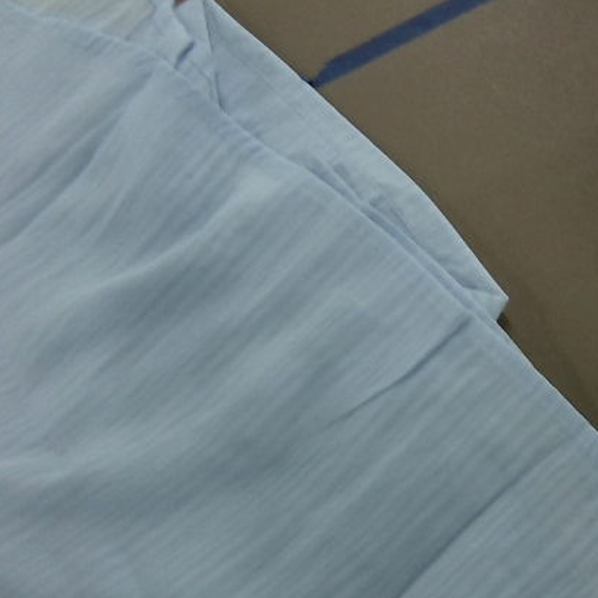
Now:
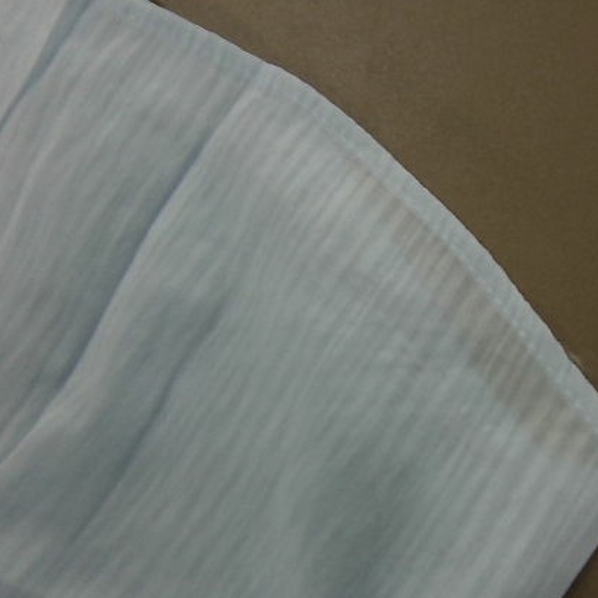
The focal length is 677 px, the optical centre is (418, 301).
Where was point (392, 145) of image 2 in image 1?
out of view
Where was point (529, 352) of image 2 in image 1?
out of view
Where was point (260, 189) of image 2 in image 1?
[560, 544]
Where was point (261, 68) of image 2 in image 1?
[584, 430]
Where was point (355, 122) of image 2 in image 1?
out of view
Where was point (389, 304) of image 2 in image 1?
out of view
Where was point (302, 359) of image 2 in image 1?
out of view
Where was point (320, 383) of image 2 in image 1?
out of view
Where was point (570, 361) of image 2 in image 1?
out of view
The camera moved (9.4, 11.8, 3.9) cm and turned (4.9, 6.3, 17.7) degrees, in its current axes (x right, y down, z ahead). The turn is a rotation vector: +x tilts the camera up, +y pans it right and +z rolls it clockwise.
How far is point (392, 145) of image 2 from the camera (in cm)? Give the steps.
In image 1: out of view, so can't triangulate
Depth ~ 18.8 cm
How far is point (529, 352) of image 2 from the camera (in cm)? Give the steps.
In image 1: out of view, so can't triangulate
Depth ~ 16.7 cm
